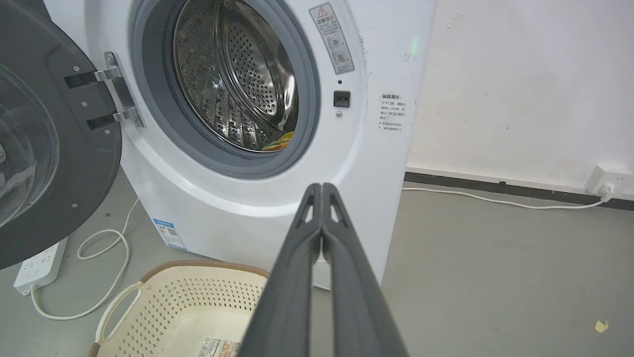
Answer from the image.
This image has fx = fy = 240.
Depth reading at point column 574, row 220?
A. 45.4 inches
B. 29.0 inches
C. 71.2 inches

B. 29.0 inches

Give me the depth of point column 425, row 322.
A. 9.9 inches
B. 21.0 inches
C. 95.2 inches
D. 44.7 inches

B. 21.0 inches

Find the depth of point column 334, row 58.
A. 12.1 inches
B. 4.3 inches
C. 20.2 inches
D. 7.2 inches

A. 12.1 inches

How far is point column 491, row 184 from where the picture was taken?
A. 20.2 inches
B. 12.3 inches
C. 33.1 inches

C. 33.1 inches

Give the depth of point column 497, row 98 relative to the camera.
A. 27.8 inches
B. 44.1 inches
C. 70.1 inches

A. 27.8 inches

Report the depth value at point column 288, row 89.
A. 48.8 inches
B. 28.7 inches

B. 28.7 inches

